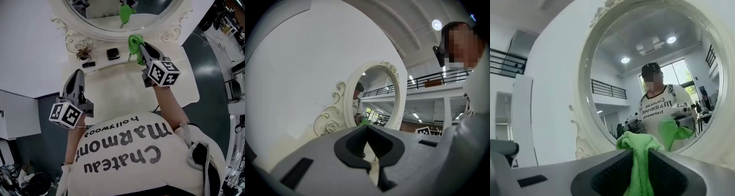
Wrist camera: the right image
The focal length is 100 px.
Who's closer to the camera, the spot at pixel (729,156) or the spot at pixel (587,76)? Return JSON. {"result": "spot at pixel (729,156)"}
Who's closer to the camera, the spot at pixel (648,145) or the spot at pixel (705,17)? Return JSON. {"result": "spot at pixel (648,145)"}
Who's closer to the camera, the spot at pixel (578,113) or the spot at pixel (643,175)? Return JSON. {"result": "spot at pixel (643,175)"}
For this image, determine the depth of the spot at pixel (692,152). Answer in metres. A rough figure will do. Return JSON. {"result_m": 0.14}
